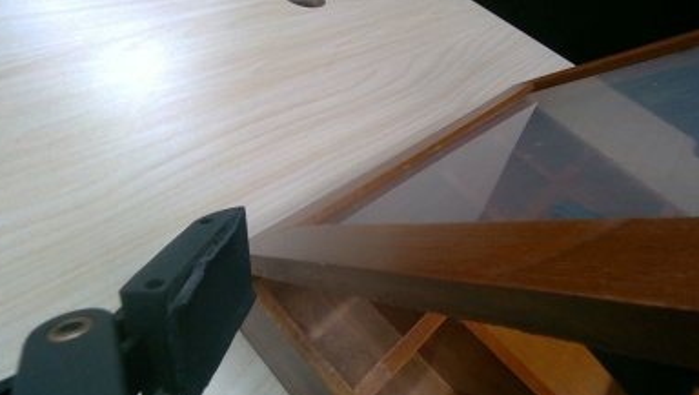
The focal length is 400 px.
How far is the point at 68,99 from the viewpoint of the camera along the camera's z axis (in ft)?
0.882

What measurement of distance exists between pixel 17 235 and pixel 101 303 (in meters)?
0.059

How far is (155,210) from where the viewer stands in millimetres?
230

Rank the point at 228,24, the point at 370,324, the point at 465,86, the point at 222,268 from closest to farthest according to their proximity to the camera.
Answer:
the point at 222,268 → the point at 370,324 → the point at 228,24 → the point at 465,86

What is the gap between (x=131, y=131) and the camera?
0.264 metres

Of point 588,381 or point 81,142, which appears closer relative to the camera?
point 588,381

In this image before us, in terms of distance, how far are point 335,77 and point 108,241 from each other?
229mm

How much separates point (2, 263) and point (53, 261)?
0.81 inches

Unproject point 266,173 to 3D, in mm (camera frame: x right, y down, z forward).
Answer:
(-55, -16, 267)

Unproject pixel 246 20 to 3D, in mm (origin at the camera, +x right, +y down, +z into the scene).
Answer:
(-99, -171, 386)

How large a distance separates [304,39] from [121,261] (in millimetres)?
272

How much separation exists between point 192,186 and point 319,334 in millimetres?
121

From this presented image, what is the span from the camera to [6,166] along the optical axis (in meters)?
0.226

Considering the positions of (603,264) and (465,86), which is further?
(465,86)

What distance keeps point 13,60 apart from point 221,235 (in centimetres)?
30.3

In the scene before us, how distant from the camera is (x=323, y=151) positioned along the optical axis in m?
0.294

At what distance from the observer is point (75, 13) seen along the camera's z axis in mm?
329

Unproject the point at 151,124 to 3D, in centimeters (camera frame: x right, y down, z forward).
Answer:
(-13.4, -4.9, 27.1)

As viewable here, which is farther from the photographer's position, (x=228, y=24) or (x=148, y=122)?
(x=228, y=24)

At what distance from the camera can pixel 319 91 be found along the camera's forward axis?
1.116 ft

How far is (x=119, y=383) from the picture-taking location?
5.1cm

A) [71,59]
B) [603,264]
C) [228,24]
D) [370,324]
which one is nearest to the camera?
[603,264]

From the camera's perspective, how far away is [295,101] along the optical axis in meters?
0.324
